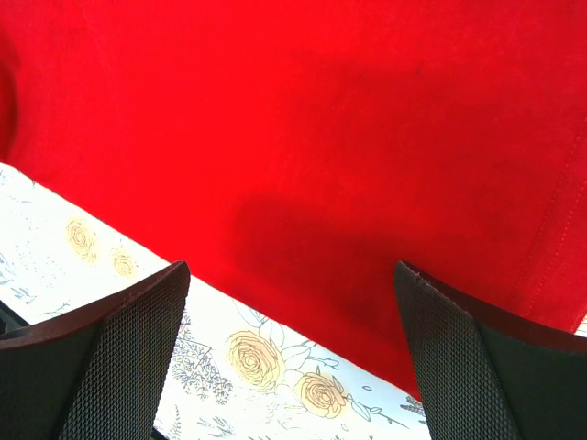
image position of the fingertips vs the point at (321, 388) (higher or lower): higher
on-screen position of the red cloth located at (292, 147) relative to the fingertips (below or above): above
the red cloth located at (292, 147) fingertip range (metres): 0.054
